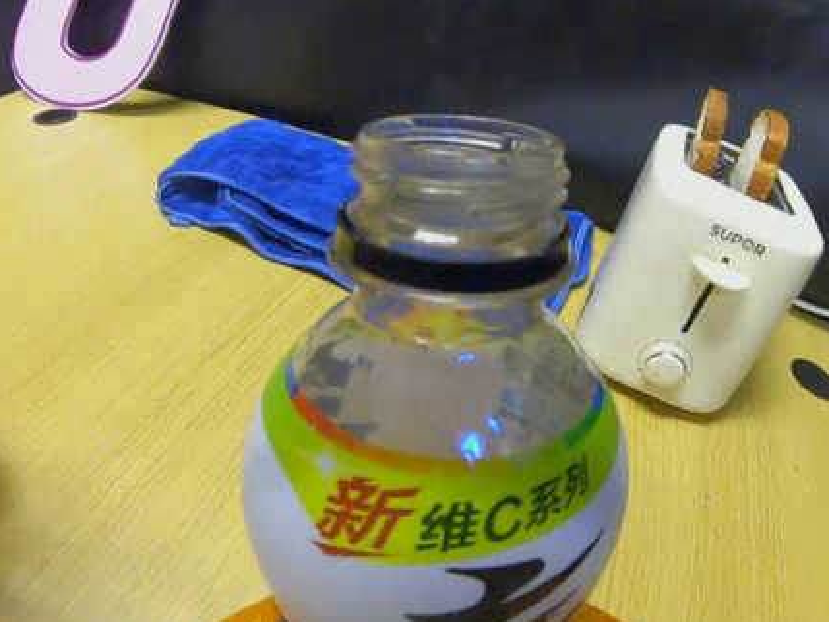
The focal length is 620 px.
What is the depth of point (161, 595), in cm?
23.4
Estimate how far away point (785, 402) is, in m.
0.460
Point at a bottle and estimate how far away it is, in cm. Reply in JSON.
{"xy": [434, 464], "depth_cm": 7.7}
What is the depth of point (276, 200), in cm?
46.6
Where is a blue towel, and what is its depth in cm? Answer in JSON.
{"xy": [262, 183], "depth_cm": 47.7}
